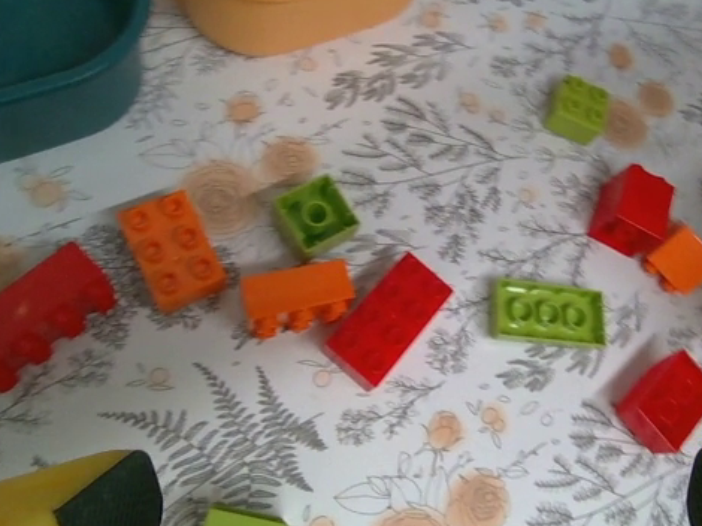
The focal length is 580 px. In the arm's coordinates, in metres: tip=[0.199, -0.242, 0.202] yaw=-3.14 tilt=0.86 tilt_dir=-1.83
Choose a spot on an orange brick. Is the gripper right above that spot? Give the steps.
Orange brick: at (179, 265)
Going straight down, the gripper lands at: (301, 484)
Offset right in the picture ≈ -0.062 m
Offset up in the picture ≈ 0.092 m
Picture right, in the arm's axes = (cos(yaw), sin(yaw)) = (cos(-3.14), sin(-3.14)) = (-1.000, -0.002)
Picture up, in the arm's axes = (-sin(yaw), cos(yaw)) = (0.002, -1.000)
Move = offset right × picture right + offset up × picture up = -0.062 × (-1.000, -0.002) + 0.092 × (0.002, -1.000) = (0.062, -0.092) m
Target = tip + move = (0.199, -0.242) + (0.062, -0.092) = (0.261, -0.334) m
Length of the move = √(0.062² + (-0.092)²) = 0.111 m
Lined up (within 0.02 m)? 0.111 ≥ 0.02, so no
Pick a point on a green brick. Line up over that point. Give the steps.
Green brick: at (538, 313)
Going straight down, the gripper lands at: (301, 484)
Offset right in the picture ≈ 0.119 m
Offset up in the picture ≈ 0.086 m
Picture right, in the arm's axes = (cos(yaw), sin(yaw)) = (cos(-3.14), sin(-3.14)) = (-1.000, -0.002)
Picture up, in the arm's axes = (-sin(yaw), cos(yaw)) = (0.002, -1.000)
Move = offset right × picture right + offset up × picture up = 0.119 × (-1.000, -0.002) + 0.086 × (0.002, -1.000) = (-0.119, -0.086) m
Target = tip + move = (0.199, -0.242) + (-0.119, -0.086) = (0.080, -0.328) m
Length of the move = √((-0.119)² + (-0.086)²) = 0.147 m
Lined up to begin with (within 0.02 m)? 0.147 ≥ 0.02, so no
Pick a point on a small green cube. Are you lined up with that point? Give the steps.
Small green cube: at (578, 108)
Going straight down, the gripper lands at: (301, 484)
Offset right in the picture ≈ 0.149 m
Offset up in the picture ≈ 0.212 m
Picture right, in the arm's axes = (cos(yaw), sin(yaw)) = (cos(-3.14), sin(-3.14)) = (-1.000, -0.002)
Picture up, in the arm's axes = (-sin(yaw), cos(yaw)) = (0.002, -1.000)
Move = offset right × picture right + offset up × picture up = 0.149 × (-1.000, -0.002) + 0.212 × (0.002, -1.000) = (-0.149, -0.212) m
Target = tip + move = (0.199, -0.242) + (-0.149, -0.212) = (0.050, -0.454) m
Length of the move = √((-0.149)² + (-0.212)²) = 0.259 m
Lined up (within 0.02 m)? 0.259 ≥ 0.02, so no
